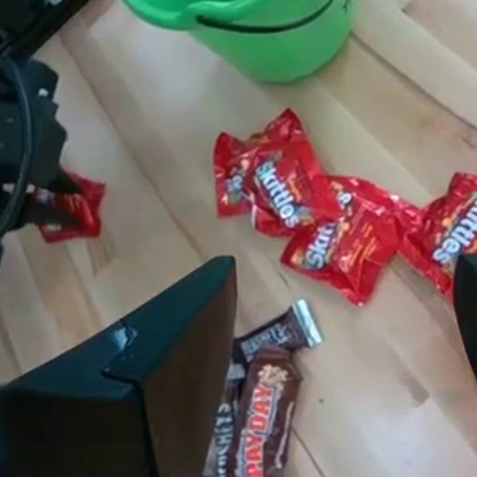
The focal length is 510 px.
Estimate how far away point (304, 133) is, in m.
0.403
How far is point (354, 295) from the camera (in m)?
0.347
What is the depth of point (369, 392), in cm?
33.1
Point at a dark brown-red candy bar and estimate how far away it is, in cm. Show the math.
Position in the image: (257, 458)
Opposite edges: (238, 410), (290, 420)
Size in the image = √((290 - 238)² + (420 - 410)²) = 53 px
Physical size ≈ 3.4 cm
Depth = focal length · physical size / size in the image = 510 · 3.4 / 53 = 32.7 cm
